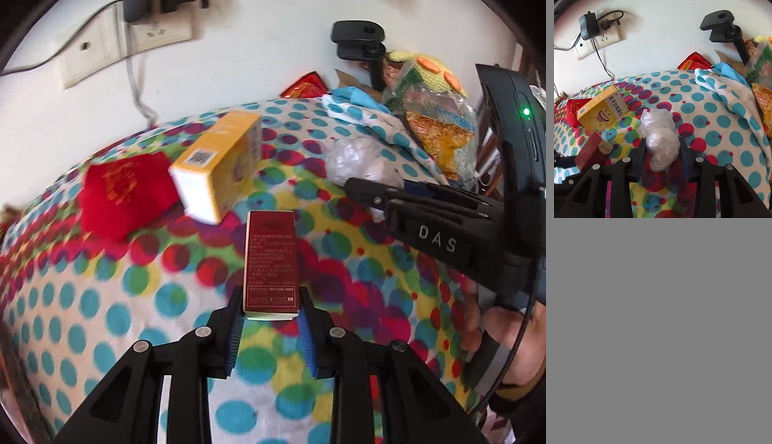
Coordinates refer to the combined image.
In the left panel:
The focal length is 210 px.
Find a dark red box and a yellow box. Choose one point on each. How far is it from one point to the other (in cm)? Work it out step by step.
Dark red box: at (270, 261), depth ≈ 10.9 cm
Yellow box: at (218, 167), depth ≈ 12.1 cm
Difference across the image ≈ 6.4 cm
Depth difference = 12.1 - 10.9 = 1.2 cm
Total distance = sqrt(difference across the image^2 + depth difference^2) = sqrt(6.4^2 + 1.2^2) = 6.5 cm
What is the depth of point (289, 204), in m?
0.168
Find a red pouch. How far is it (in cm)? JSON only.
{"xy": [124, 194], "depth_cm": 12.2}
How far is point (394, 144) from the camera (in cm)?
24.2
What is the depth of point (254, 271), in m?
0.106
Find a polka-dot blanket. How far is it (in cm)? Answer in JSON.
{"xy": [102, 307], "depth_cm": 11.2}
